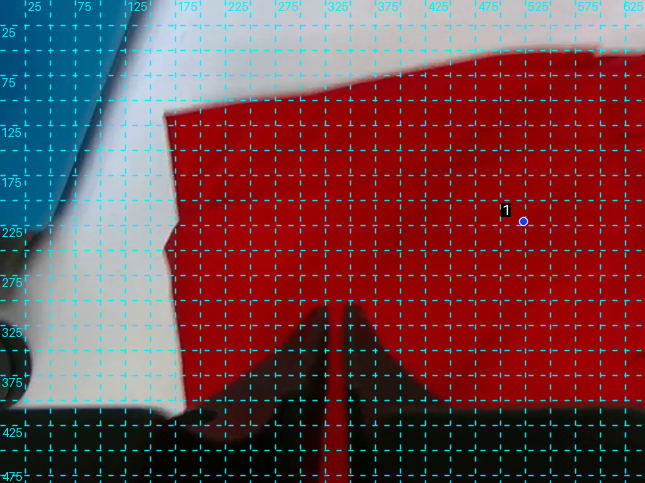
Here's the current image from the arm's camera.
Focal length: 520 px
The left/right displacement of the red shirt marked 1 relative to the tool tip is 2.8 inches right.
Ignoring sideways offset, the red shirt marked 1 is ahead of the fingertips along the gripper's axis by 2.3 inches.
